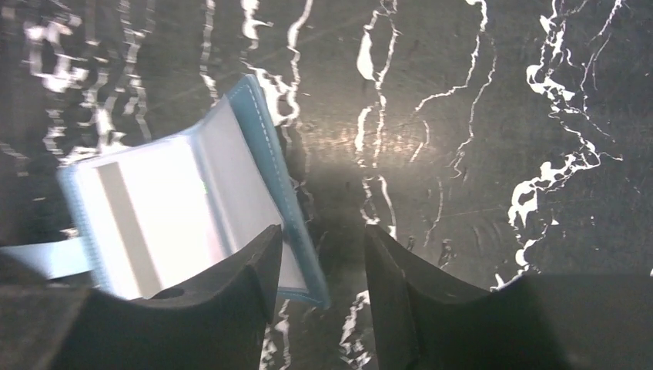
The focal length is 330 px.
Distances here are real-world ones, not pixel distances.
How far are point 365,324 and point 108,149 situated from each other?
0.612 ft

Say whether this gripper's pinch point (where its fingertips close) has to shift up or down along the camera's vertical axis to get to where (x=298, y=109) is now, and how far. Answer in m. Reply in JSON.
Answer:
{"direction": "up", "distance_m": 0.065}

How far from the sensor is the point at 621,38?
19.2 centimetres

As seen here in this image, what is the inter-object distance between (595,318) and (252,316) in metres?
0.076

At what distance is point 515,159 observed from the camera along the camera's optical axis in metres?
0.196

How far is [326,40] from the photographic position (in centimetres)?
19.3

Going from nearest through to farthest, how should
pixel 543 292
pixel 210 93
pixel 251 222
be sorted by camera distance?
1. pixel 543 292
2. pixel 251 222
3. pixel 210 93

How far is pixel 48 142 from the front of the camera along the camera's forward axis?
0.649 feet

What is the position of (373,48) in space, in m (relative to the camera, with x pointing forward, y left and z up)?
(0.193, -0.027, 0.081)

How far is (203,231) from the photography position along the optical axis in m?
0.190

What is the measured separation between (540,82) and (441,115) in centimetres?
6.1

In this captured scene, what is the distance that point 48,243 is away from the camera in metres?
0.200

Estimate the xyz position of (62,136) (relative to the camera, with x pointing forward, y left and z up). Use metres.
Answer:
(0.198, 0.158, 0.031)

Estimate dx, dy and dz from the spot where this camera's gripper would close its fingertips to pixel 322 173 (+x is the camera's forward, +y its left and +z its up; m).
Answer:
(0.048, 0.001, 0.028)

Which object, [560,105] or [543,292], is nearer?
[543,292]

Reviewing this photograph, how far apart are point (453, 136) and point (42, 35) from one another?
249mm

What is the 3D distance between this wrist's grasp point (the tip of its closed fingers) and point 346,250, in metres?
0.055

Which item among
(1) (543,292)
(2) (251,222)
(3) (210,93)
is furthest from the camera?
(3) (210,93)

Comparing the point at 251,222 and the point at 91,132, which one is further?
the point at 91,132

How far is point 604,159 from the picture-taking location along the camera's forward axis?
195 mm

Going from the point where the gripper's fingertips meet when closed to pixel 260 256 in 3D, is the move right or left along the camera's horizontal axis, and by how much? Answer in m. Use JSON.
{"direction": "left", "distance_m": 0.018}

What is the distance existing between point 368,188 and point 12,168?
21.4cm

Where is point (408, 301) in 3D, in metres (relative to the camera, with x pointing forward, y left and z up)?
(0.069, -0.017, -0.023)

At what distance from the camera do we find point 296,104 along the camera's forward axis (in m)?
0.195

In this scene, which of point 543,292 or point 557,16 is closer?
point 543,292

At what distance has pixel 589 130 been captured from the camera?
0.195 meters

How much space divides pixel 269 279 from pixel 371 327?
114 mm
